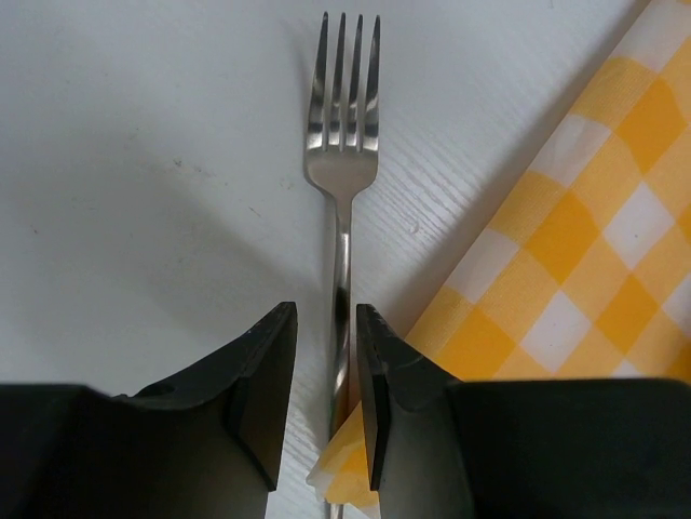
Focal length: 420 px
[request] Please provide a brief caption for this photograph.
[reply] Gripper above a fork and checkered cloth
[request] distance from camera to the fork at (343, 162)? (in centimetres)
[reply] 15.3
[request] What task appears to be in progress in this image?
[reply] The gripper appears to be positioned to grasp or release the fork.
[request] Checking: how far is the spot at (327, 278) from my camera right now? (in centimetres)
[reply] 16.1
[request] distance from camera to the spot at (668, 167)? (in centimetres)
[reply] 15.7
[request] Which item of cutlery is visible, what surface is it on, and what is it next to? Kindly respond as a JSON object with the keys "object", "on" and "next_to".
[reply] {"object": "fork", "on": "white surface", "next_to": "yellow and white checkered cloth"}
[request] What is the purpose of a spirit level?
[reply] A spirit level is used to check whether a surface is perfectly horizontal or vertical.
[request] how much further is the spot at (390, 24) than the spot at (190, 501) from the cam
(in centimetres)
[reply] 8.8
